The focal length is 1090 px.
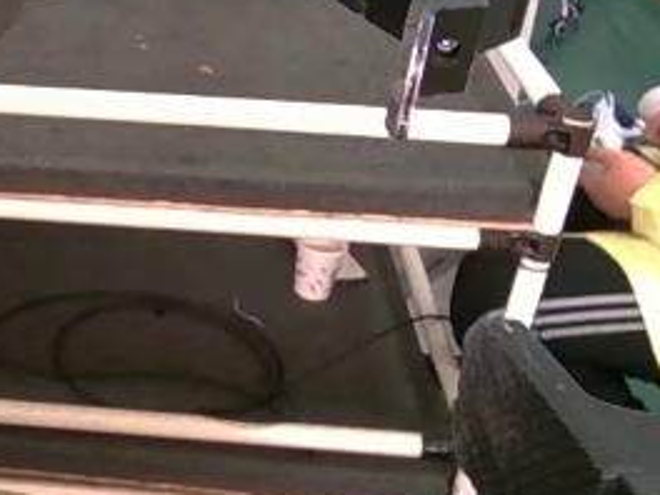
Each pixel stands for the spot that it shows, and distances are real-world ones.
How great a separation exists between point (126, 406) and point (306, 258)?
380 mm

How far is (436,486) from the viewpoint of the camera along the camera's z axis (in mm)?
1298

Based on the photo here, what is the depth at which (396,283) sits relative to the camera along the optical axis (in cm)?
162.2

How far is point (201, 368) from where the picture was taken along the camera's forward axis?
1.360 metres

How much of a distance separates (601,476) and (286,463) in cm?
116.8

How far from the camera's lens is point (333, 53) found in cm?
127.6

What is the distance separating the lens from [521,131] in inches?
42.24

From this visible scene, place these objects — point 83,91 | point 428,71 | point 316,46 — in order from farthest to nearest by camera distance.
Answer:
point 316,46 > point 83,91 > point 428,71

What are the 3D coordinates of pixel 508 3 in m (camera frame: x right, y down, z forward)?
(0.043, -0.061, 0.298)

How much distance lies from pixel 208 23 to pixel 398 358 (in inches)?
19.33

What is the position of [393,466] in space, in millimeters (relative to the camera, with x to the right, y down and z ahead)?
(68, 255, 1309)

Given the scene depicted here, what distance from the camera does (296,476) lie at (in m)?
1.255

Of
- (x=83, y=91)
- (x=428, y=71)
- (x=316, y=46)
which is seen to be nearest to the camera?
(x=428, y=71)

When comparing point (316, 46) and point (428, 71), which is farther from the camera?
point (316, 46)

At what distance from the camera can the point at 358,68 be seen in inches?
48.65

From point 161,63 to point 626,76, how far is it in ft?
8.987

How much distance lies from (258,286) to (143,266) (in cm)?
16.4

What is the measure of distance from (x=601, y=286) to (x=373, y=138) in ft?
1.270

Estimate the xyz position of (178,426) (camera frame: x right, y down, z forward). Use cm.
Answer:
(-16.7, 19.8, 120.1)

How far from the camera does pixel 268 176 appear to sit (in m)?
1.068

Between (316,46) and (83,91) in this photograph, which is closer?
(83,91)

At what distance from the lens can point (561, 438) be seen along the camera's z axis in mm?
139
